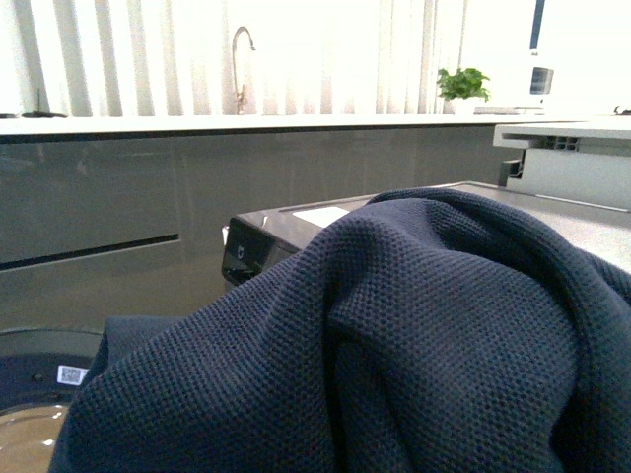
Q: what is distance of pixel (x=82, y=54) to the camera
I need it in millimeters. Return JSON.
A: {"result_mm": 1398}
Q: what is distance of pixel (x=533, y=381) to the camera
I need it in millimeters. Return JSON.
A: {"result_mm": 60}
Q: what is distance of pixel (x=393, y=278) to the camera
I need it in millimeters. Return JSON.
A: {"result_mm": 63}
